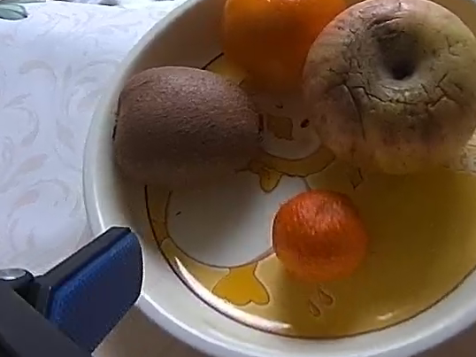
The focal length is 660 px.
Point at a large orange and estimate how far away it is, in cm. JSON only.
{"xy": [275, 12], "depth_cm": 27.7}
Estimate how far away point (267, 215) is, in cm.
27.0
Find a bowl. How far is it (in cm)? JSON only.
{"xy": [447, 268], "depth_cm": 24.5}
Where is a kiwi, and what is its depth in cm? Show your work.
Pixel: (187, 128)
Edge pixels: (114, 127), (261, 127)
Apparent span = 261 - 114 = 147 px
True span ≈ 6.1 cm
Depth = focal length * true span / apparent span = 660 * 6.1 / 147 = 27.4 cm
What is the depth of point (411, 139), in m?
0.23
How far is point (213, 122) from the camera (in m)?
0.26
